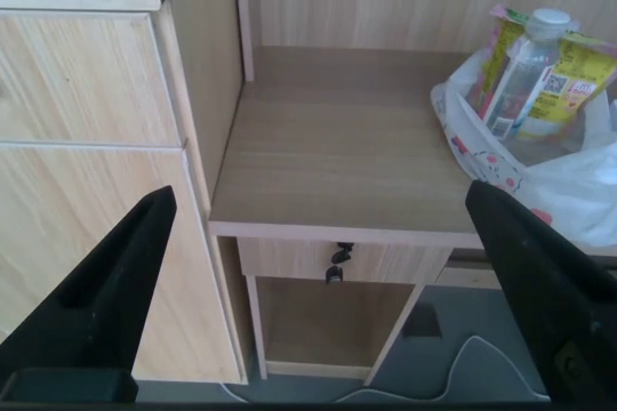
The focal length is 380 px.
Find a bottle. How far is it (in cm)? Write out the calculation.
Position in the image: (534, 49)
Edges: (506, 64), (545, 82)
Size in pixels = √((545 − 506)² + (82 − 64)²) = 43 px
Real size ≈ 4.9 cm
Depth = focal length × real size / size in pixels = 380 × 4.9 / 43 = 43.3 cm
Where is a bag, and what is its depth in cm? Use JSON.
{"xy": [573, 187], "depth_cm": 37.7}
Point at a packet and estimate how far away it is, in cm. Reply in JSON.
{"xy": [593, 62], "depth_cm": 44.7}
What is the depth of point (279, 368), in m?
0.93
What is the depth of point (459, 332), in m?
1.08
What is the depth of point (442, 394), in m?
0.98
